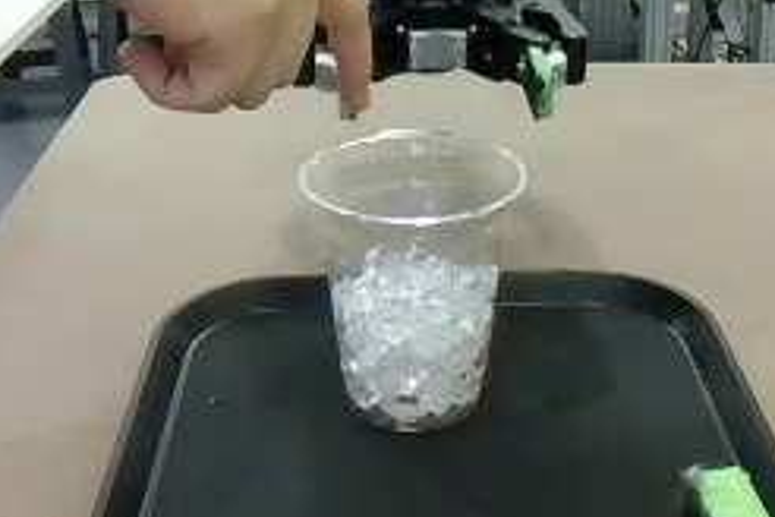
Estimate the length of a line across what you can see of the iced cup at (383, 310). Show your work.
Real span ≈ 12.0 cm
Edge pixels: (362, 409), (422, 135)
Span in the image = sqrt((422 - 362)^2 + (409 - 135)^2) = 280 px
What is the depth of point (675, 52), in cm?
250.3
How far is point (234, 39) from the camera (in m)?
0.397
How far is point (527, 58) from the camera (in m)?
0.542
